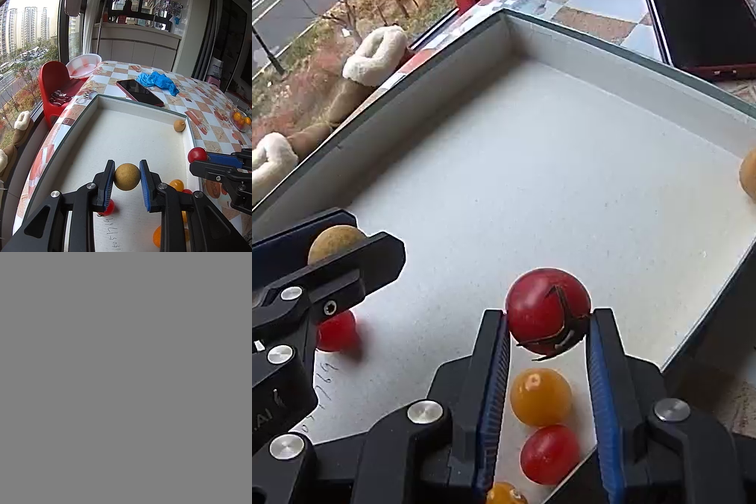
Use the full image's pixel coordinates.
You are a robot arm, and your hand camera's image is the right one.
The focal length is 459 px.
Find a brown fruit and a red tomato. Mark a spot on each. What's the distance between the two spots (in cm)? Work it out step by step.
Brown fruit: pixel (335, 243), depth ≈ 15.2 cm
Red tomato: pixel (547, 310), depth ≈ 11.2 cm
Gap in the image plane ≈ 7.7 cm
Depth gap = 15.2 - 11.2 = 4.0 cm
Distance = √(gap in the image plane² + depth gap²) = √(7.7² + 4.0²) = 8.7 cm
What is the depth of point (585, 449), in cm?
16.0
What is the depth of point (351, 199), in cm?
25.3
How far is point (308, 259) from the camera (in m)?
0.151
